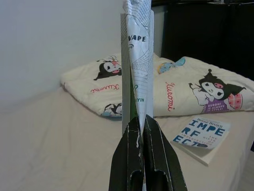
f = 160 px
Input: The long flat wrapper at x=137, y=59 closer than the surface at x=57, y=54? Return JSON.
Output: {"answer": true}
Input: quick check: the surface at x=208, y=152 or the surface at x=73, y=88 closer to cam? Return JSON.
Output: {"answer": "surface at x=208, y=152"}
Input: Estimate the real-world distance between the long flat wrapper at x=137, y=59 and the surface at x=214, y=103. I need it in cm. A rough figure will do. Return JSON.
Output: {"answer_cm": 73}
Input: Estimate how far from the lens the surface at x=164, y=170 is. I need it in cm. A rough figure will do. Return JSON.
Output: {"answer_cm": 7}
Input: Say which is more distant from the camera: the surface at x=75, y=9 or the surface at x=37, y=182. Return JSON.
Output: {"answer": "surface at x=75, y=9"}
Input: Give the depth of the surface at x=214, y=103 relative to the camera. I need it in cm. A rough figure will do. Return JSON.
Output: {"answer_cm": 73}
